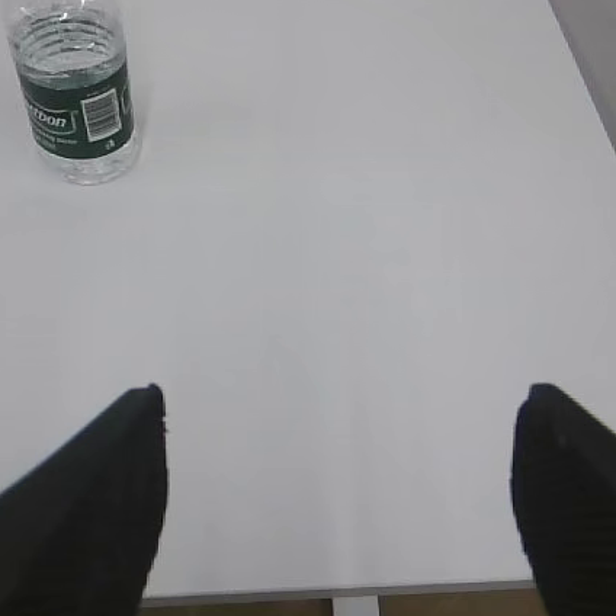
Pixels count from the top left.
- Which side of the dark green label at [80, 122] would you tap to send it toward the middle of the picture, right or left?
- left
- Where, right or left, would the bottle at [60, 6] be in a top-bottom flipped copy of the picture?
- left
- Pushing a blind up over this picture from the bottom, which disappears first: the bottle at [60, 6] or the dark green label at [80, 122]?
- the dark green label
